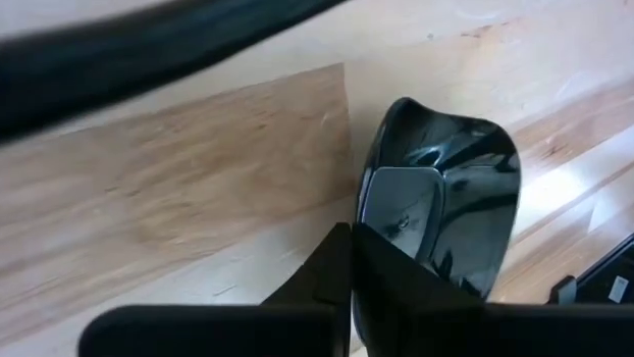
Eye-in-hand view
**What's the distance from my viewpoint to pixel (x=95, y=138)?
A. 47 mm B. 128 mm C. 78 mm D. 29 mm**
C.

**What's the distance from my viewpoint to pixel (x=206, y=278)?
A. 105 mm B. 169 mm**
A.

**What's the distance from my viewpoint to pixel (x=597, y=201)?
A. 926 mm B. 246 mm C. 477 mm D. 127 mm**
B.

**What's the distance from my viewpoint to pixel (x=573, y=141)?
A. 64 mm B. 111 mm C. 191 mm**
C.

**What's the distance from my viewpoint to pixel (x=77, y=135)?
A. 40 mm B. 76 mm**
B.

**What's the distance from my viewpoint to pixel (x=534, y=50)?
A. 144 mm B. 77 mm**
A.

